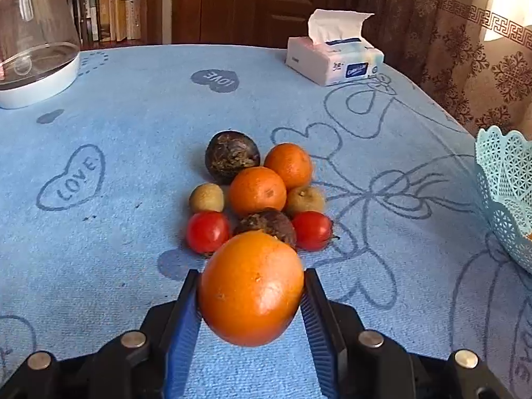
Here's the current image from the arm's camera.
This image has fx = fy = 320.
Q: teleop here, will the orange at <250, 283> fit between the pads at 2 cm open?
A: no
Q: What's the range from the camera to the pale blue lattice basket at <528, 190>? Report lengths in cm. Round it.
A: 28 cm
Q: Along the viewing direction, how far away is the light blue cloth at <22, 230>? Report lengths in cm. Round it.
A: 20 cm
